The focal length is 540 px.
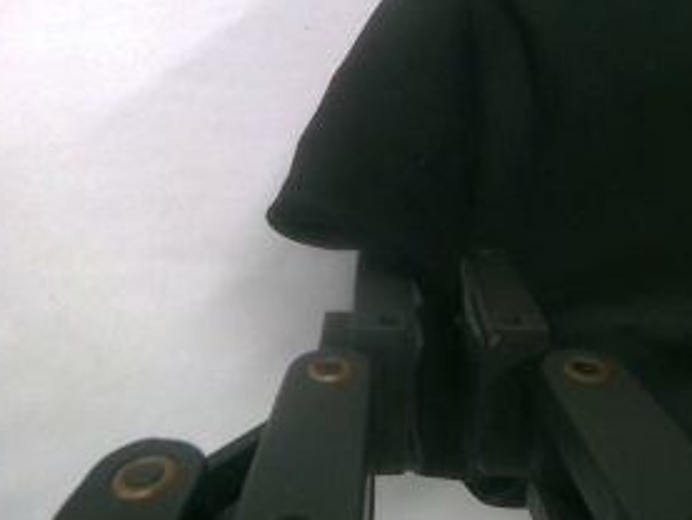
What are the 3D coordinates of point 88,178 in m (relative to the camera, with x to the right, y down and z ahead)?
(-0.061, -0.019, 0.132)

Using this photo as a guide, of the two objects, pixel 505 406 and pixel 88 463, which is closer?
pixel 505 406

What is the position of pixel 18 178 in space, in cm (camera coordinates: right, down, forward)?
(-7.6, -1.9, 13.0)

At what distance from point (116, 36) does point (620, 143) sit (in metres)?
0.131

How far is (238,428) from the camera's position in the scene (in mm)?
140

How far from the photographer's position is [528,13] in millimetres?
130

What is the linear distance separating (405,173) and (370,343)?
0.134ft

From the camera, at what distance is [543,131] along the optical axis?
0.136 metres

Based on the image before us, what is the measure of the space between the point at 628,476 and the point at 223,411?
4.20 inches

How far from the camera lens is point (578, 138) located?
138 mm

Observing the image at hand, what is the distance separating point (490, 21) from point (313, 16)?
45 millimetres

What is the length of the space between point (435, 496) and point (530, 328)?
0.091 metres

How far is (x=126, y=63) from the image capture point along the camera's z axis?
0.432ft

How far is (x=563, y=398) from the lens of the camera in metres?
0.065

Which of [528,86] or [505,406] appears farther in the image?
[528,86]

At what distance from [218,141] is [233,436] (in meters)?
0.075

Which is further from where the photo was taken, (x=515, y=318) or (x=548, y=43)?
(x=548, y=43)

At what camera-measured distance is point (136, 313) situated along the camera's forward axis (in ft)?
0.444

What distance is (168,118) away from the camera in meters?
0.134

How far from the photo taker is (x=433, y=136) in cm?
11.1

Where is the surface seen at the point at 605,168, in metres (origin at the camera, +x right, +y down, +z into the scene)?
(0.070, -0.024, 0.141)
